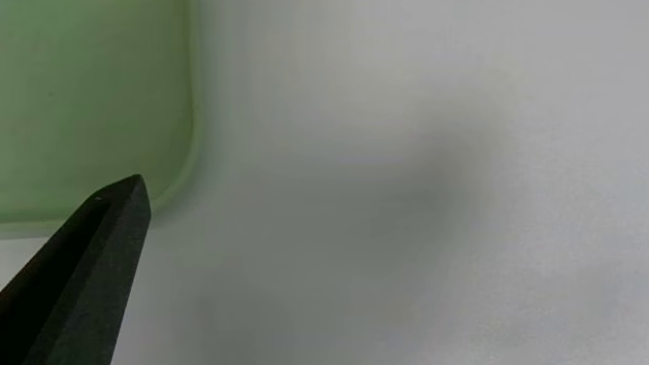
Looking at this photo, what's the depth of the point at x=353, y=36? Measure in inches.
9
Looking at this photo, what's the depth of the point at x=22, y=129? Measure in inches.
10
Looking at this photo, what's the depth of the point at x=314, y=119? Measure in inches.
9
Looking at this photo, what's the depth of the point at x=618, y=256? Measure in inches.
9
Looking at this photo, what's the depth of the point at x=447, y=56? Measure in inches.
9
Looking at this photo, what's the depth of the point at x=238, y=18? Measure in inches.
10
